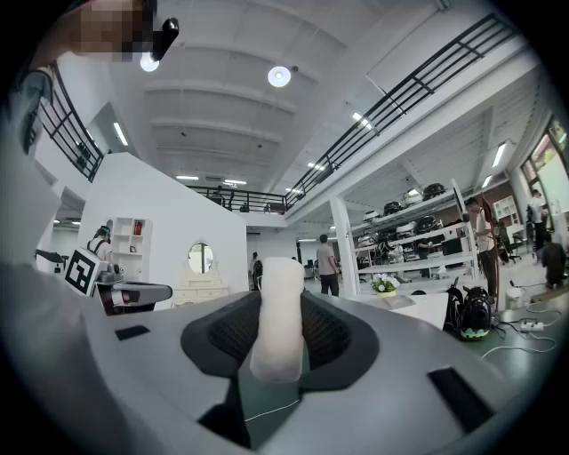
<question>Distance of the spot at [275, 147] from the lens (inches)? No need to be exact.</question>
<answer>around 227 in</answer>
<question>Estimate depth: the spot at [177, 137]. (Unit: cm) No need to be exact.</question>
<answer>around 432 cm</answer>
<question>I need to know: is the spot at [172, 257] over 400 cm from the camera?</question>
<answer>no</answer>
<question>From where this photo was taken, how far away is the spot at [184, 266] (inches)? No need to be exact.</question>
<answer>around 81 in</answer>
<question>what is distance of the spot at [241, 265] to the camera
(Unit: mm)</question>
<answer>around 2577 mm</answer>
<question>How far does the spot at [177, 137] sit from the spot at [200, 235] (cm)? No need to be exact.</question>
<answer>around 542 cm</answer>
